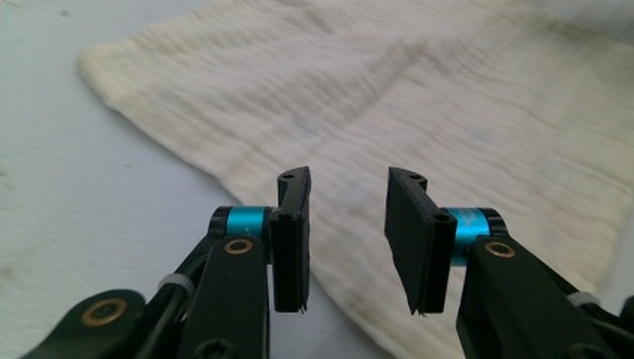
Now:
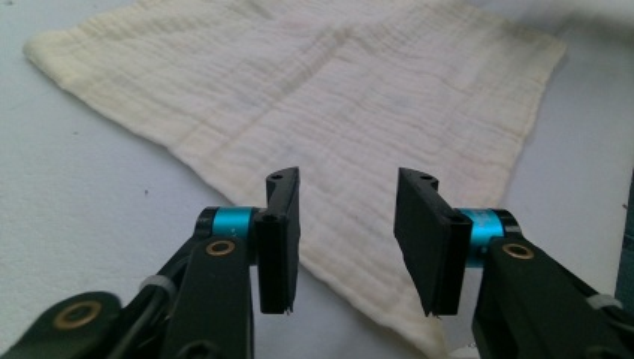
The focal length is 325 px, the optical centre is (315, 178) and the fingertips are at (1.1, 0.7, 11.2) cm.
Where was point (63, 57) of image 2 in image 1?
[113, 73]
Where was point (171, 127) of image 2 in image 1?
[222, 154]
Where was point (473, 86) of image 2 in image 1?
[565, 118]
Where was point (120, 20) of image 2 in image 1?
[173, 33]
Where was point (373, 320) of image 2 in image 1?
out of view
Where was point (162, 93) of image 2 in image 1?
[212, 110]
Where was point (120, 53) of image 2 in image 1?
[171, 69]
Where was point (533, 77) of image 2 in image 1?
out of view
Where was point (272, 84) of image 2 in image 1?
[335, 110]
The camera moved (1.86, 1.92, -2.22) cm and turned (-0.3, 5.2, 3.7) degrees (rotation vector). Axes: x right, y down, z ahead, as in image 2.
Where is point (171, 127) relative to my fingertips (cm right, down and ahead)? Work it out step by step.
Same point in image 1: (222, 154)
Lens distortion: small
Without the rotation = (222, 154) rotated by (0.3, -5.2, -3.7) degrees = (188, 159)
Disparity in y = 159 - 127 = 32 px
Pixels from centre = 159 - 178 = -19 px
Depth = (focal length × move down - pixels from centre × move ahead) / disparity = (325 × 1.92 - (-19) × (-2.22)) / 32 = (624 - 42.18) / 32 = 581.82 / 32 = 18.2 cm
Right of the camera = (x - centre x) × depth / focal length = (171 - 315) × 18.2 / 325 = -8.1 cm
Down from the camera = (y - centre y) × depth / focal length = (127 - 178) × 18.2 / 325 = -2.9 cm
From the fingertips = (right, down, depth) - fingertips = (-8.1, -2.9, 18.2) - (1.1, 0.7, 11.2) = (-9.2, -3.6, 7.0) cm
Between the fingers? no
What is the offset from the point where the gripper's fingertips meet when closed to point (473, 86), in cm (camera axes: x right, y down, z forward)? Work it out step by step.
Same point in image 1: (565, 118)
Lens distortion: small
Without the rotation = (565, 118) rotated by (0.3, -5.2, -3.7) degrees = (517, 106)
Disparity in x = 517 - 473 = 44 px
Pixels from centre = 517 - 315 = 202 px
Depth = (focal length × move right - pixels from centre × move ahead) / disparity = (325 × 1.86 - 202 × (-2.22)) / 44 = (604.5 - (-448.44)) / 44 = 1052.94 / 44 = 23.9 cm
Right of the camera ≈ 11.7 cm
Down from the camera ≈ -6.9 cm
From the fingertips = (right, down, depth) - fingertips = (11.7, -6.9, 23.9) - (1.1, 0.7, 11.2) = (10.6, -7.6, 12.7) cm
Between the fingers? no
